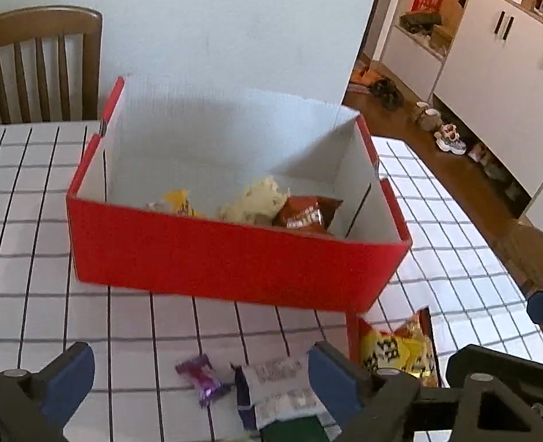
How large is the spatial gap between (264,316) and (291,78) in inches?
42.33

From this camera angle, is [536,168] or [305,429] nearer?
[305,429]

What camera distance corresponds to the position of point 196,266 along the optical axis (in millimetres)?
344

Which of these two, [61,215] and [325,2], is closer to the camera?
[61,215]

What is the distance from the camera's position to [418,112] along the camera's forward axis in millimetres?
2494

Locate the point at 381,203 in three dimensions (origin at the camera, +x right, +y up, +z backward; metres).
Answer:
(0.104, 0.017, -0.400)

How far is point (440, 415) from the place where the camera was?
0.09m

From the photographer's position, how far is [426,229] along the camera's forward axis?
1.768 ft

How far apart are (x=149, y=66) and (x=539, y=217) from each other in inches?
75.10

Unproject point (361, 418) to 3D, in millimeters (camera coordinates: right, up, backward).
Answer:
(19, -38, -78)

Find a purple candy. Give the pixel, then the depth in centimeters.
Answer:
[204, 378], 31.5 centimeters

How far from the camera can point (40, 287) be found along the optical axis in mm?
342

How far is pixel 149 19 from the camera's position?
1.04 meters

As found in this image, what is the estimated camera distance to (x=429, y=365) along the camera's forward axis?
1.041 ft

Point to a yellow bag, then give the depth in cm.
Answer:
(397,347), 31.9 cm

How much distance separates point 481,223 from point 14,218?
207.2cm

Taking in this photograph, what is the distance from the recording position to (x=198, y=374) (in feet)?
1.04

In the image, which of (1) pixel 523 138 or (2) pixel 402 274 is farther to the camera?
(1) pixel 523 138

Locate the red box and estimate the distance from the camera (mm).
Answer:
(236, 259), 337 mm

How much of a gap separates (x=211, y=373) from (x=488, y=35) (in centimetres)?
241.7
